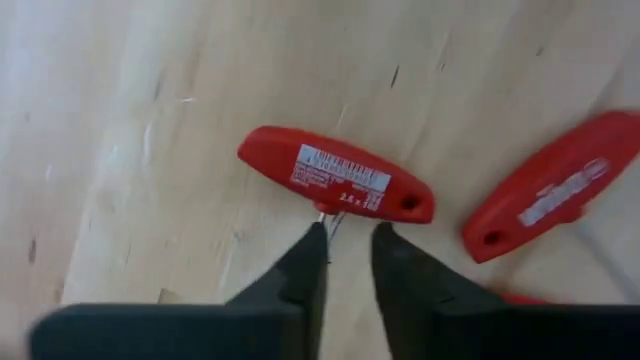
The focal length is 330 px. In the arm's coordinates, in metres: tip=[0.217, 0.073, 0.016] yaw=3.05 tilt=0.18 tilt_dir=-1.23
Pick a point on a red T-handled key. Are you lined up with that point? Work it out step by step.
Red T-handled key: pixel (335, 187)
Going straight down, the gripper lands at: (351, 218)
Error right in the image ~ -0.006 m
Error up in the image ~ 0.017 m
Image right, in the arm's axes = (cos(yaw), sin(yaw)) = (cos(3.05), sin(3.05)) = (-0.996, 0.091)
Image up, in the arm's axes = (-sin(yaw), cos(yaw)) = (-0.091, -0.996)
Move = error right * image right + error up * image up = -0.006 * (-0.996, 0.091) + 0.017 * (-0.091, -0.996) = (0.004, -0.017) m
Target = tip + move = (0.217, 0.073) + (0.004, -0.017) = (0.221, 0.056) m
Length of the move = sqrt(0.004**2 + (-0.017)**2) = 0.017 m
Lined up (within 0.02 m)? 0.017 < 0.02, so yes
